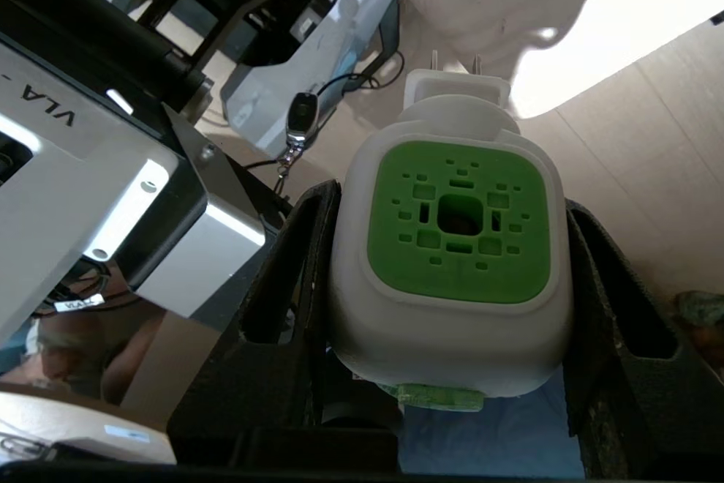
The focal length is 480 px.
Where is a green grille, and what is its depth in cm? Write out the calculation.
Position in the image: (459, 217)
Endpoints: (371, 212), (548, 232)
Size in the image = sqrt((548 - 371)^2 + (232 - 212)^2) = 178 px
Actual size: about 3.8 cm
Depth = focal length * actual size / size in the image = 480 * 3.8 / 178 = 10.2 cm
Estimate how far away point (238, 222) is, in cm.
36.9
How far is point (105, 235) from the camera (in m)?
0.38
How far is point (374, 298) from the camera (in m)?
0.10
